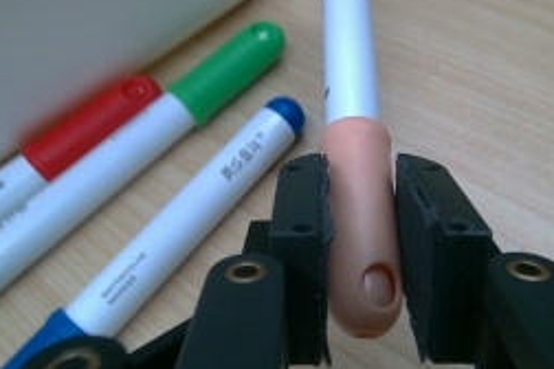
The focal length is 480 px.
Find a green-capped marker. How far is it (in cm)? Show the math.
Position in the image: (247, 56)
Edges: (218, 51), (246, 87)
Span in pixels = √((246 − 218)² + (87 − 51)²) = 46 px
Real span ≈ 1.6 cm
Depth = focal length × real span / span in pixels = 480 × 1.6 / 46 = 16.7 cm
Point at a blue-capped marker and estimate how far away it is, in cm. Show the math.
Position in the image: (108, 302)
Edges: (118, 256), (153, 292)
Span in pixels = √((153 − 118)² + (292 − 256)²) = 50 px
Real span ≈ 1.4 cm
Depth = focal length × real span / span in pixels = 480 × 1.4 / 50 = 13.4 cm
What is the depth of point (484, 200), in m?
0.15
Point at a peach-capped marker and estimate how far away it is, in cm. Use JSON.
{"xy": [363, 282], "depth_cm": 8.6}
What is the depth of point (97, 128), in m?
0.15
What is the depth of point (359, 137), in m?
0.10
